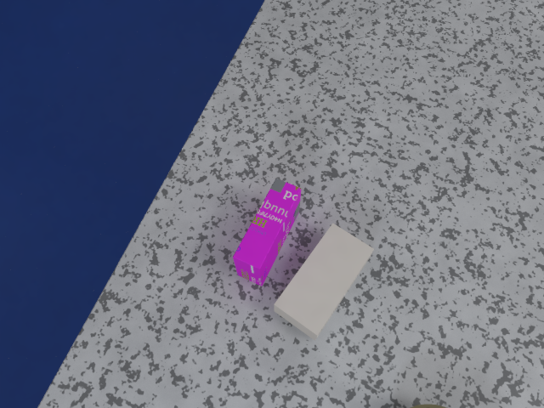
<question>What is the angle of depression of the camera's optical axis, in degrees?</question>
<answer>Roughly 63°</answer>
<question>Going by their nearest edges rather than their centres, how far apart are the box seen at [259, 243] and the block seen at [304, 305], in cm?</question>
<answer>Roughly 2.7 centimeters</answer>
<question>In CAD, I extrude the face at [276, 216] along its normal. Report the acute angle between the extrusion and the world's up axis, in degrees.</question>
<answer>Roughly 0°</answer>
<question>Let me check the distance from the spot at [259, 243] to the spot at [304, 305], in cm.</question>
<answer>Roughly 7.8 centimeters</answer>
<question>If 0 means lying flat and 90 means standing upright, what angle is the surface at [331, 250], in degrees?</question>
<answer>Roughly 0°</answer>
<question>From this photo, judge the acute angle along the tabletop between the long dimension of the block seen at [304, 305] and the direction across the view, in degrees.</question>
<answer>Roughly 54°</answer>
